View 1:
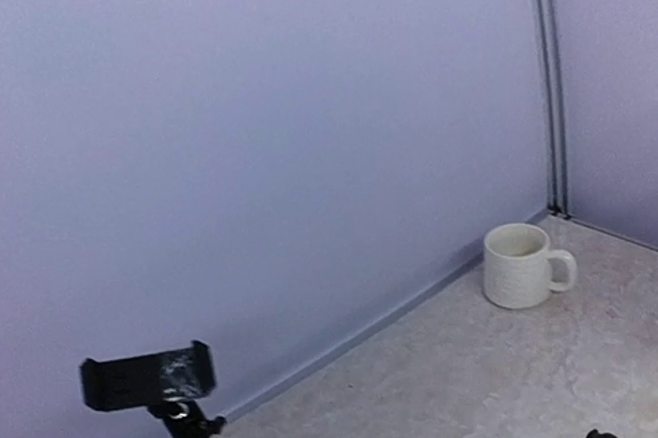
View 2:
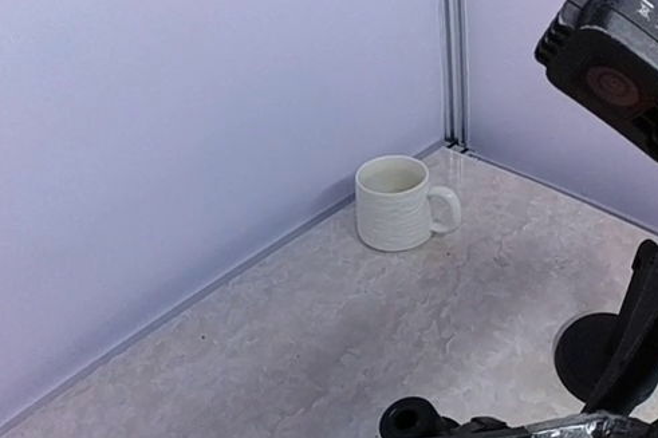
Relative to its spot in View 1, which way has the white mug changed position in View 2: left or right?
left

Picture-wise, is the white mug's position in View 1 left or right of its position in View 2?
right

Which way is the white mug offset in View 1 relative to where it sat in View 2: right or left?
right

